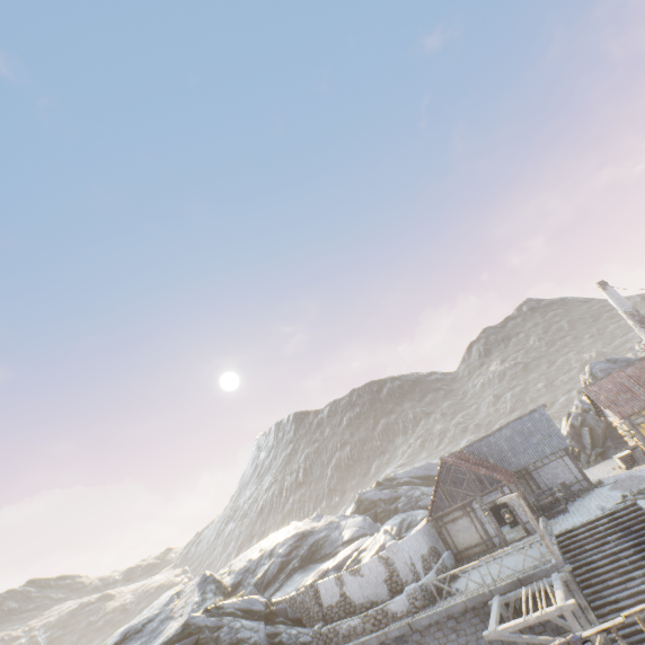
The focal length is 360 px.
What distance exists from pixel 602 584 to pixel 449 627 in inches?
288

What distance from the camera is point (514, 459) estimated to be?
88.0ft

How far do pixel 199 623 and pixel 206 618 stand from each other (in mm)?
482

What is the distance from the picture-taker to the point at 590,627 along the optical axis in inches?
562

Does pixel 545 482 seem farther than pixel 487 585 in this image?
Yes

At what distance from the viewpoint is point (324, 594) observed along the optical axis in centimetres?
2151

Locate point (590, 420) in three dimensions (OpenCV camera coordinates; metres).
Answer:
(25.02, 9.17, 33.08)

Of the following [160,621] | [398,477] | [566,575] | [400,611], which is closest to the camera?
[566,575]

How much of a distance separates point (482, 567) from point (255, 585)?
1879 centimetres

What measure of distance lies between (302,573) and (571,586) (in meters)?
20.6

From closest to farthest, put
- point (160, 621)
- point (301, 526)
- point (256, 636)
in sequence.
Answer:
point (256, 636), point (160, 621), point (301, 526)

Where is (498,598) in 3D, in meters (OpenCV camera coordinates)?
(7.97, 12.44, 15.95)

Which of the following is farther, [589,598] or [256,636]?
[256,636]

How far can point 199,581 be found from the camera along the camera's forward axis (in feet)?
92.2

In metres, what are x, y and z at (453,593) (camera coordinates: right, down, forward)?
(6.61, 13.62, 17.79)

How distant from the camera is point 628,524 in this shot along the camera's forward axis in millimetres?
17370

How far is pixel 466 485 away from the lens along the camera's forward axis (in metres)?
23.3

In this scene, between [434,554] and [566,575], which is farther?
[434,554]

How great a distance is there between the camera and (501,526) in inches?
1052

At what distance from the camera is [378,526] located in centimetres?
3632

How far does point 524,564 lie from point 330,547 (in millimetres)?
19372

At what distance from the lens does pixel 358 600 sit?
20.5m

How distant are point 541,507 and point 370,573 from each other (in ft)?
43.0
